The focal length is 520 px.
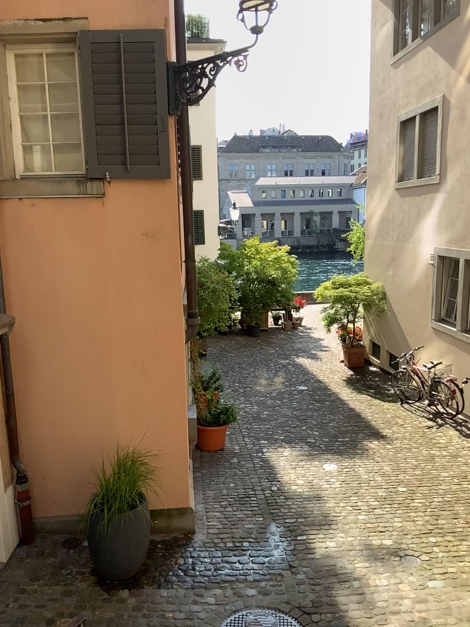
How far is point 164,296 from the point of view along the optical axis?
491cm

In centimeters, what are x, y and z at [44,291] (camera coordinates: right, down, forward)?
(-180, -19, 489)

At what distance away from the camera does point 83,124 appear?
4.63 metres

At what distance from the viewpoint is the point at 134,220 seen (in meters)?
4.80

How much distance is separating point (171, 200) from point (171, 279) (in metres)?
0.72

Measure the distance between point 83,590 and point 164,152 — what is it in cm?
388

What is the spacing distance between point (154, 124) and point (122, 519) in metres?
3.41

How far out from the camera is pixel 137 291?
4.91 m

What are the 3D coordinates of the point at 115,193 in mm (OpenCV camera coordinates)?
(-1105, -1079, 4766)

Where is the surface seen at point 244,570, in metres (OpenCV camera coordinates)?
(0.08, 2.34, 4.70)

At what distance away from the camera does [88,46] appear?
451 centimetres

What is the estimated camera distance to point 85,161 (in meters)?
4.70

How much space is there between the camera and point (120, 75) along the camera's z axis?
4.55 m

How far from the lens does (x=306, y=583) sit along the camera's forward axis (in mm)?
4488

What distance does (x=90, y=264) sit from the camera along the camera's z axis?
15.9 feet
